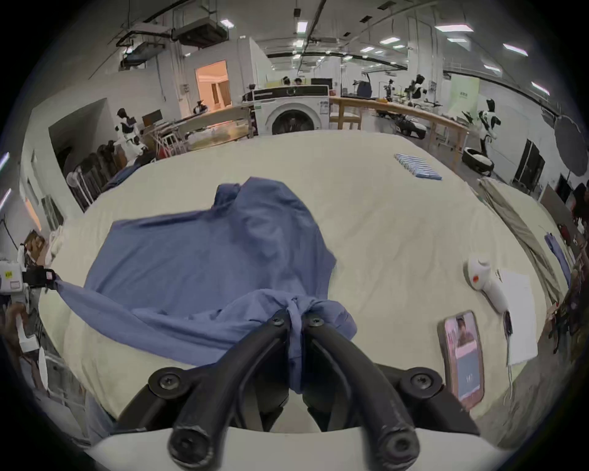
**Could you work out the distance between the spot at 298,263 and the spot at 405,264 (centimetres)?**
18.6 centimetres

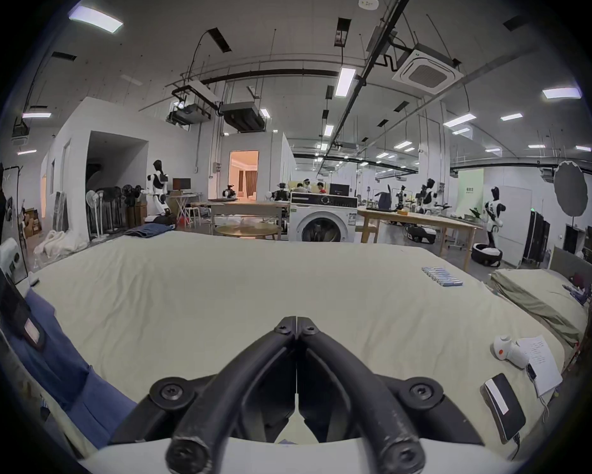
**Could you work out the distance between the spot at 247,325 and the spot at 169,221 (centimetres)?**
391.5 centimetres

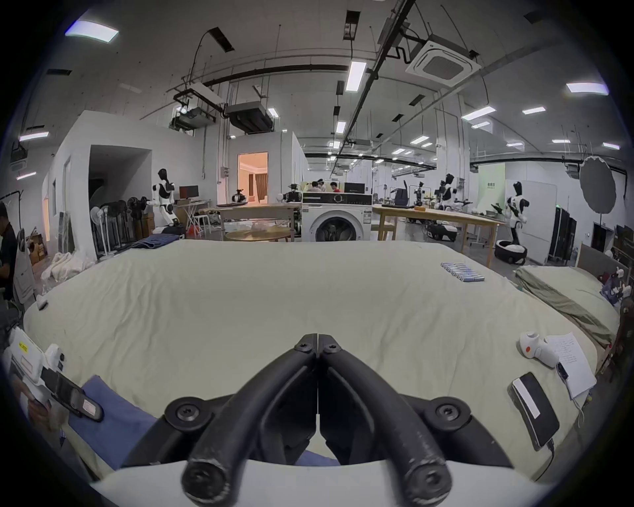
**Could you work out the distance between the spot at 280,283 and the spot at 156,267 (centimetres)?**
57.4 centimetres

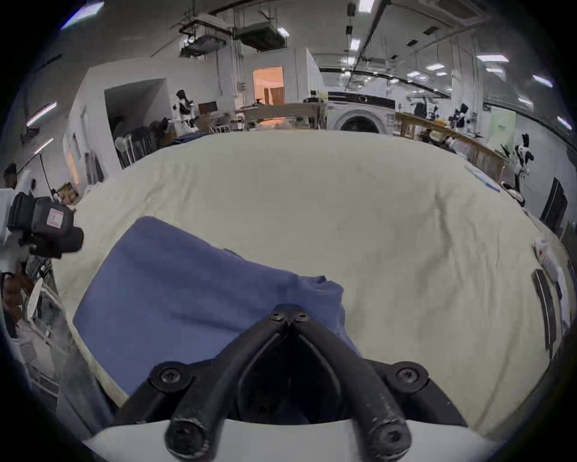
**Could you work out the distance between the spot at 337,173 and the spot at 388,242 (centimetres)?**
19.4 centimetres

